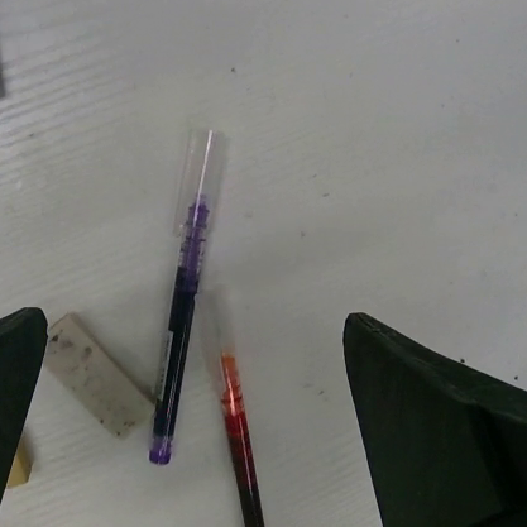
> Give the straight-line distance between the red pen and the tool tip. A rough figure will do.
Straight-line range from the fingertips to the red pen: 7 cm.
